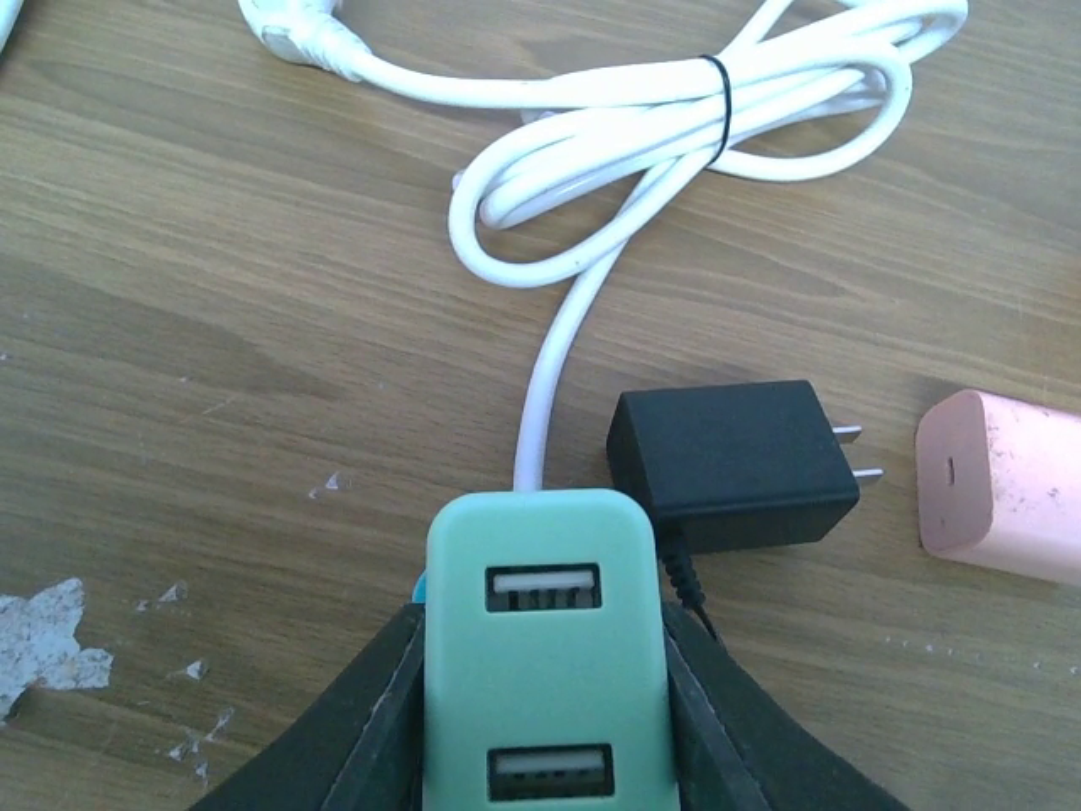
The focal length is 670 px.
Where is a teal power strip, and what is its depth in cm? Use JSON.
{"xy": [546, 671], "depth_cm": 7.2}
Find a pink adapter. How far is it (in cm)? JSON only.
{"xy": [997, 457], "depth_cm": 15.8}
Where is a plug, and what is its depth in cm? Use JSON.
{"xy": [730, 468], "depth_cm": 14.6}
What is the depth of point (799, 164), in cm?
21.2
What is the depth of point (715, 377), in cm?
18.9
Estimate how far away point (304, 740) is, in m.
0.061
